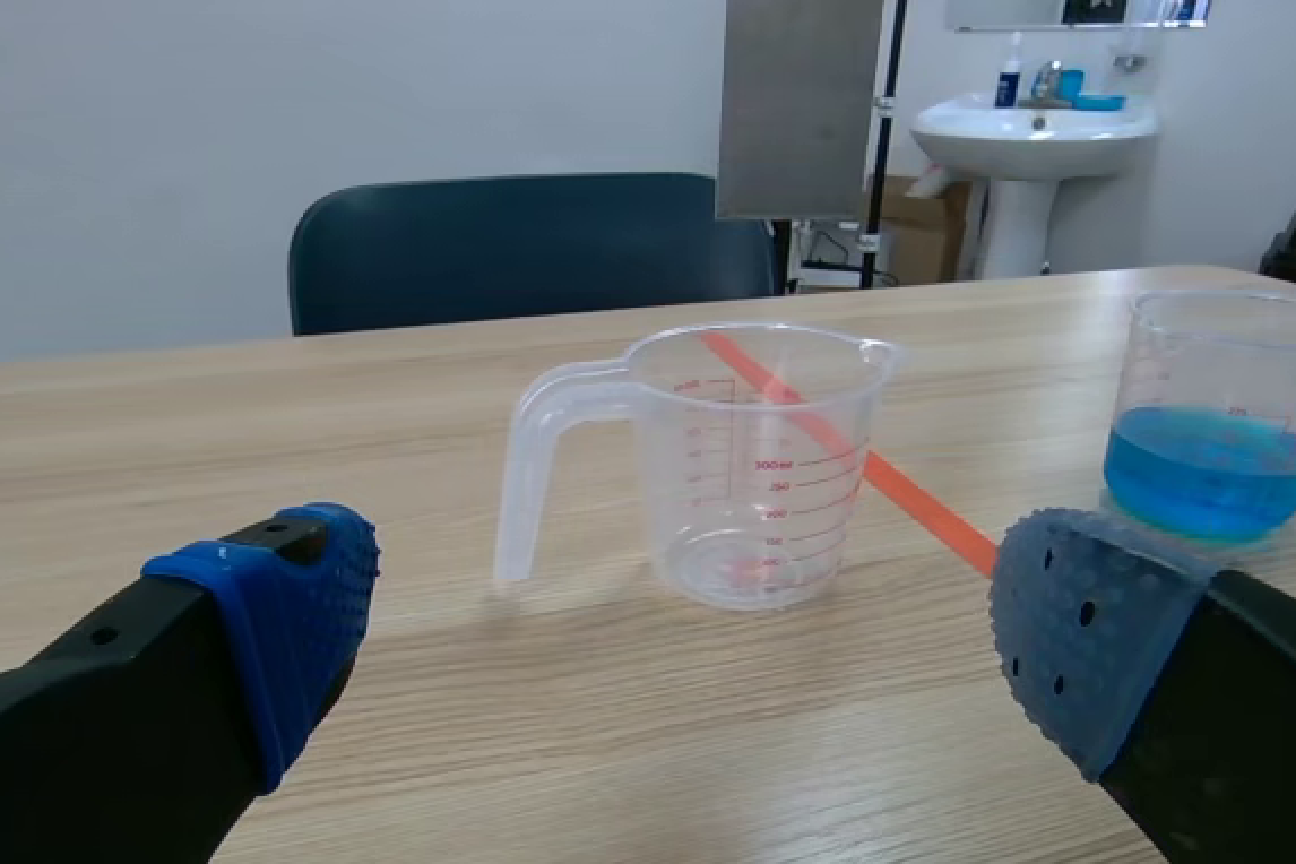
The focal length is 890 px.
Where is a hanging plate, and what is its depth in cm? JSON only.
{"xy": [799, 102], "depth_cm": 28.0}
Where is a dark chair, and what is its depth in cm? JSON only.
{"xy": [523, 245], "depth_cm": 79.7}
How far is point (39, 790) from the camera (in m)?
0.069
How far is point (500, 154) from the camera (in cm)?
125.1
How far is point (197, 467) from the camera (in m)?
0.461
